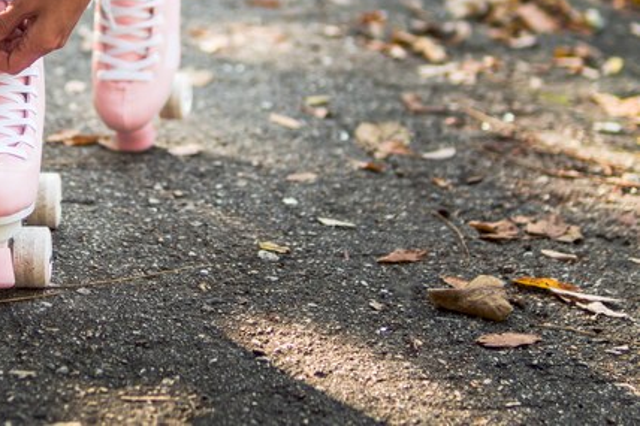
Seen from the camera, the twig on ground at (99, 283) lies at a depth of 159.9 cm.
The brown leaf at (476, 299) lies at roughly 157.9 cm from the camera.
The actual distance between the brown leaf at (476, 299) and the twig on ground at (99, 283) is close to 35.4 cm.
